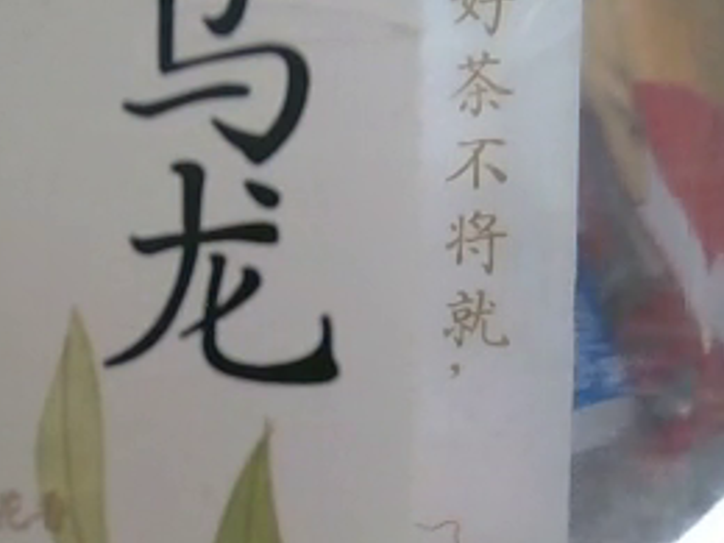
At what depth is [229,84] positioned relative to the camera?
0.183ft

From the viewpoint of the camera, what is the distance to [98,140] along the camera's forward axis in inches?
2.15

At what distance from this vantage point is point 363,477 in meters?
0.054

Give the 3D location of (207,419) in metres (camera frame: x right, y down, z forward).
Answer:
(-0.008, 0.007, 0.053)

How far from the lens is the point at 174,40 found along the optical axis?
0.183 feet

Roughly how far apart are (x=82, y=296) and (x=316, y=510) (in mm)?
16

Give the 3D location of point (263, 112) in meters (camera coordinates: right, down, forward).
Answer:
(-0.005, -0.008, 0.056)

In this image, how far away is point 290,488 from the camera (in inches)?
2.10

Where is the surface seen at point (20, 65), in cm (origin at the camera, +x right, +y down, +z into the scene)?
(-1.7, -1.0, 5.4)

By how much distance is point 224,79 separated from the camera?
5.6 cm

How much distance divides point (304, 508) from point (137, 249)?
1.5cm

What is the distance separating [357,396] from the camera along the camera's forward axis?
0.179 ft

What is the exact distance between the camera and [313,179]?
0.056 m

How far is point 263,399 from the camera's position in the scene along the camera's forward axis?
0.177ft

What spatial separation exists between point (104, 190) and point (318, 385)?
1.4 centimetres
